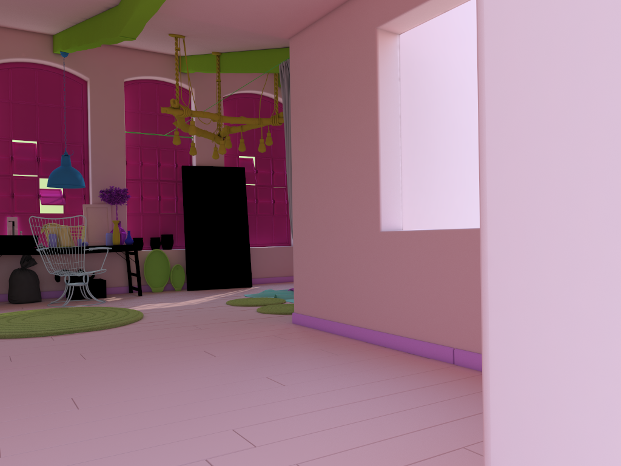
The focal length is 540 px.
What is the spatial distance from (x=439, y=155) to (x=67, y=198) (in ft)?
21.2

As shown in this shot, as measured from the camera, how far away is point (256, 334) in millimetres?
4946

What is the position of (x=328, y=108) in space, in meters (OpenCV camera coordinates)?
(0.16, -1.20, 4.95)

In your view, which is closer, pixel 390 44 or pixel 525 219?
pixel 525 219

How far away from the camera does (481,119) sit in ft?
2.32

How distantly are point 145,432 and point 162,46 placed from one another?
686 cm

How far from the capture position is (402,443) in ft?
7.57

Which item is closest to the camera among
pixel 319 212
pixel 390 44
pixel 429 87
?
pixel 390 44

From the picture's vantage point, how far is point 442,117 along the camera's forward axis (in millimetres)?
4832

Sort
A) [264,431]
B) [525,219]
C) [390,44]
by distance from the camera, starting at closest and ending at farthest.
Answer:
[525,219] < [264,431] < [390,44]

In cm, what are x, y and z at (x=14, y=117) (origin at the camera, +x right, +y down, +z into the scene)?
(-461, -189, 836)

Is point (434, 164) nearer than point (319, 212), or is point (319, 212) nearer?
point (434, 164)

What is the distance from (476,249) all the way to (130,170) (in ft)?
23.8

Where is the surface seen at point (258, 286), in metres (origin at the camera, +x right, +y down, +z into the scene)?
(-0.96, 0.86, 9.92)

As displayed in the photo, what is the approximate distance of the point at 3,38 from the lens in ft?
26.6

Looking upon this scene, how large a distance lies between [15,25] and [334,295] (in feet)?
20.7

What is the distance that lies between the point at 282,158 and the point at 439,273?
7.46 m

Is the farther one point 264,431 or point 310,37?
point 310,37

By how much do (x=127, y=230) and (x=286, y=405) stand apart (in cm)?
716

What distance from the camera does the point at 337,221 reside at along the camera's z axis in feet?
15.9

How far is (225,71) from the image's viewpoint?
778 cm

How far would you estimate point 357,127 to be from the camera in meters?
4.58

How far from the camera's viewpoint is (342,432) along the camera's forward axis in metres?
2.44
